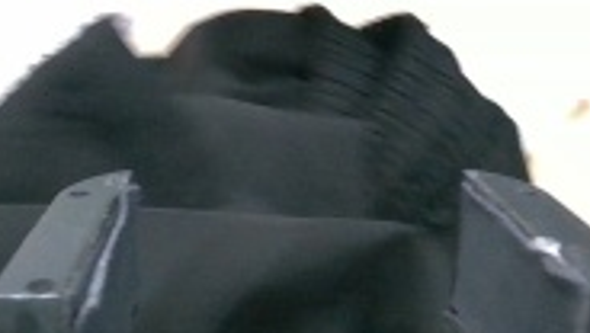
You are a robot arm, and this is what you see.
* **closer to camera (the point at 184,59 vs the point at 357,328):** point at 357,328
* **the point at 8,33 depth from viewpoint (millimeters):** 315
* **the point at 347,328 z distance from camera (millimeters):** 247
